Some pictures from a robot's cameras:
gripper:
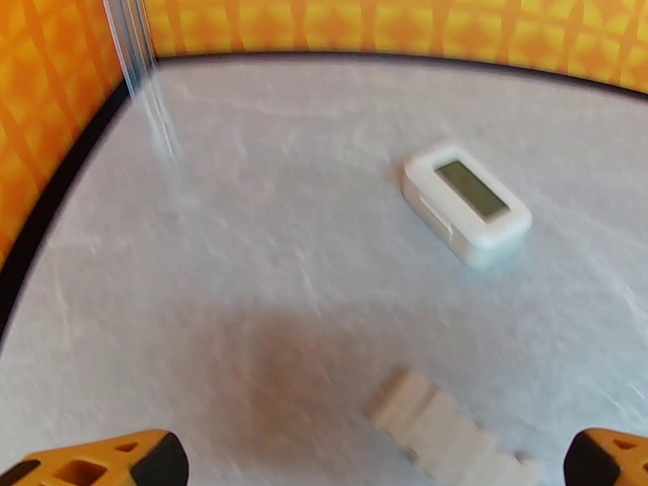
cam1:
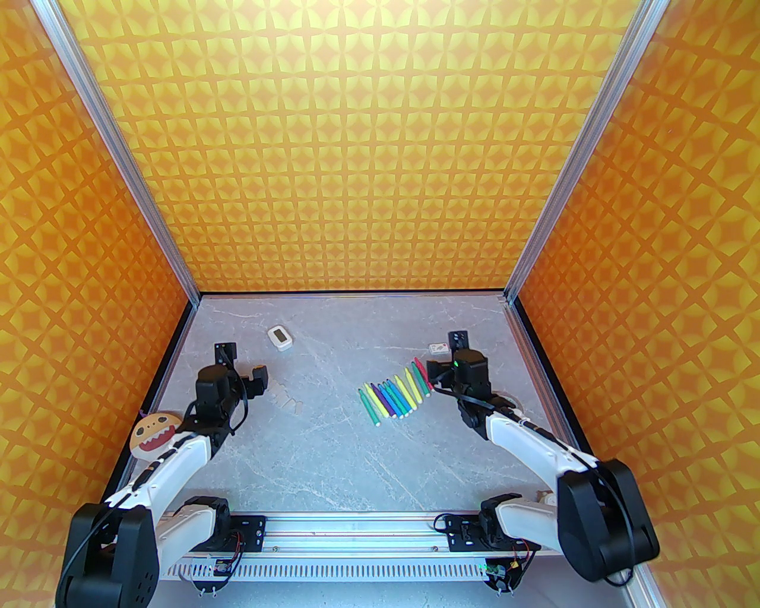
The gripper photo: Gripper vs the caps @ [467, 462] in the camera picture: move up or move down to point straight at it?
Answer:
down
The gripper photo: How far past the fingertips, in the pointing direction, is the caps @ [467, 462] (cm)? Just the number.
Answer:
6.5
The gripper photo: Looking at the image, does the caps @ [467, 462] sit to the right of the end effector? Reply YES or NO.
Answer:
YES
